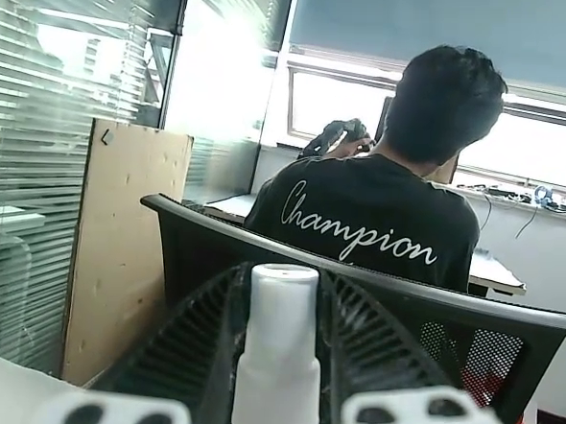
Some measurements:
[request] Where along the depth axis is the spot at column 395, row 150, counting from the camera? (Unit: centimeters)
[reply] 70.4
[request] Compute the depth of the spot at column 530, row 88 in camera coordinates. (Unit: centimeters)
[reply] 187.5
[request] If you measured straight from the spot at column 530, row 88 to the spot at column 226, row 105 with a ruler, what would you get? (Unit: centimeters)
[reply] 135.3
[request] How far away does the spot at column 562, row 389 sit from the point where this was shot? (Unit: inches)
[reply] 73.9
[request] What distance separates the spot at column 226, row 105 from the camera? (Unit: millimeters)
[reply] 1504
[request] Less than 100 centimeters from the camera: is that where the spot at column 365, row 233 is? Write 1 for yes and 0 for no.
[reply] 1
